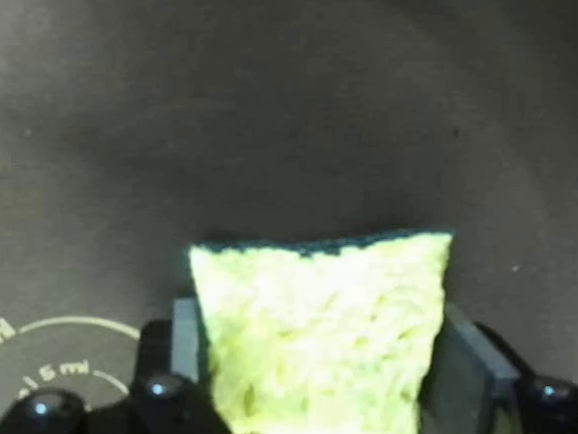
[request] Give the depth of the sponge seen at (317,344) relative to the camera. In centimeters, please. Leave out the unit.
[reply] 15.0
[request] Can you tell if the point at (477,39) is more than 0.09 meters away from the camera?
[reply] Yep.
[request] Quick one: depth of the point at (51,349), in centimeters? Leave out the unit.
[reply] 16.5
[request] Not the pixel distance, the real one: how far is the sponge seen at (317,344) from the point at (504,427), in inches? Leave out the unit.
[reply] 1.5
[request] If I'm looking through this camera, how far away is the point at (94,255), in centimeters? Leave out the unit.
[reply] 15.6
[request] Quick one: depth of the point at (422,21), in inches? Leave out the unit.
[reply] 5.7
